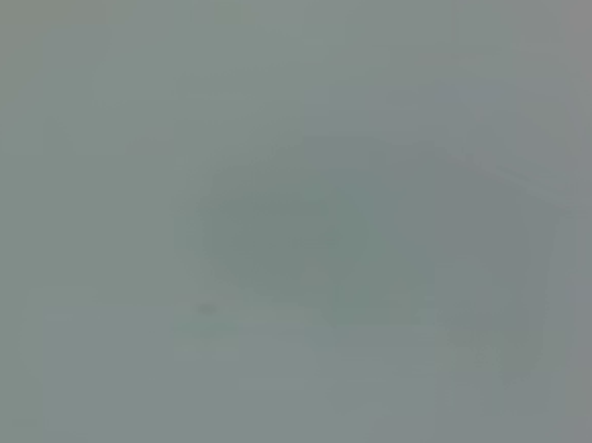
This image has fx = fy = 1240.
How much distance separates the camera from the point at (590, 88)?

464 mm.

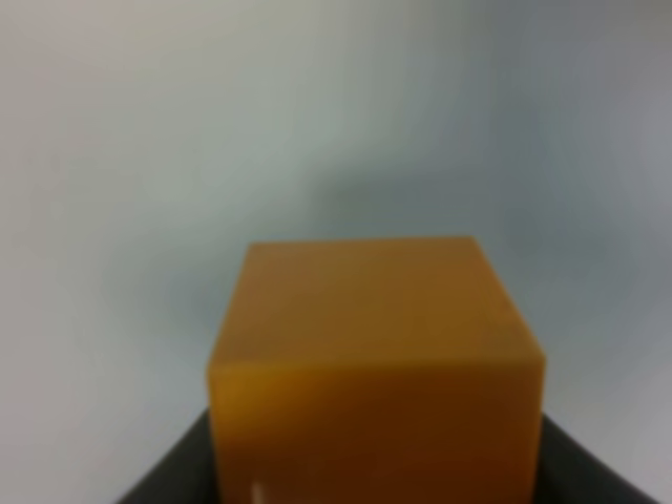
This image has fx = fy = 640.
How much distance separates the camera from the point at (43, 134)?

127 mm.

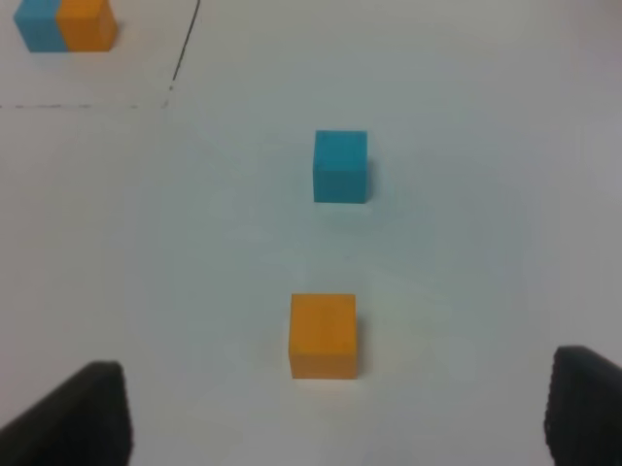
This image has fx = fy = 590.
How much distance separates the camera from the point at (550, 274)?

382 mm.

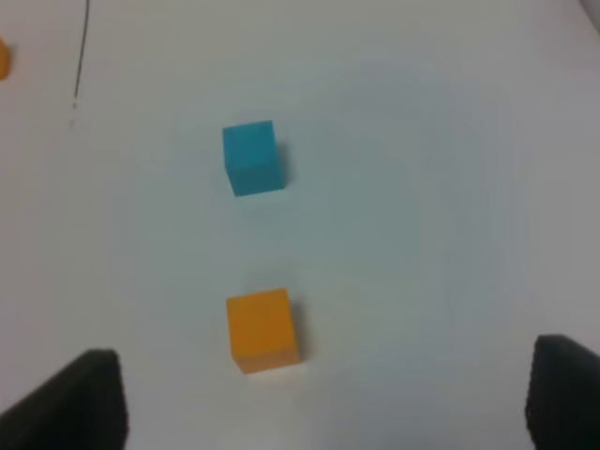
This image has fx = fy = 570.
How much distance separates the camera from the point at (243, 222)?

395 mm.

